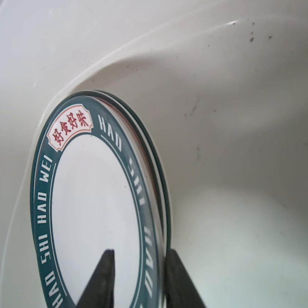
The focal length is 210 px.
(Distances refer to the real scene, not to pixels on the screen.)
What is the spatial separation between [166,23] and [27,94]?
0.156 m

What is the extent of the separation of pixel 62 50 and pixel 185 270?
0.527 feet

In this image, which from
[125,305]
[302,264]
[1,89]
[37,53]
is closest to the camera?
[302,264]

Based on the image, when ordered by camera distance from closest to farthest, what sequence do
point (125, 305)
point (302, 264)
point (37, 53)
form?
point (302, 264) → point (125, 305) → point (37, 53)

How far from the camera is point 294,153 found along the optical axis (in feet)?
0.344

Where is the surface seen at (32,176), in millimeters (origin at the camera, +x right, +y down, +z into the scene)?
(-126, 21, 206)

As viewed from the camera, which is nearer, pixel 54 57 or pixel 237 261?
pixel 237 261

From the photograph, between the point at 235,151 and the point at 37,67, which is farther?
the point at 37,67

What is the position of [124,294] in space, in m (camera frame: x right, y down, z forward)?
(-0.019, 0.081, 0.134)

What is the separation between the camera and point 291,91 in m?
0.104

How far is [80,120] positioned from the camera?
0.510 feet

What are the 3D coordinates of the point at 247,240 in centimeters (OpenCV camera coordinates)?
(5.0, 4.3, 11.9)

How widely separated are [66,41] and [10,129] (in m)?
0.129

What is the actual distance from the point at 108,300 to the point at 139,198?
45mm

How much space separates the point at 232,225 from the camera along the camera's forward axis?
0.123m

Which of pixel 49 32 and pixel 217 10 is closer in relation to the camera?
pixel 217 10

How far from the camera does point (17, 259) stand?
22.6 cm

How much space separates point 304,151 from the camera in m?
0.103

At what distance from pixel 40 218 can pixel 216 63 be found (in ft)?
0.663

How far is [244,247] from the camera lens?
120mm

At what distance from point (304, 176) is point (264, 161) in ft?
0.057

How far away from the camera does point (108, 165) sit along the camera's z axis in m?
0.150

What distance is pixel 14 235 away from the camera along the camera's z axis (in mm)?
225
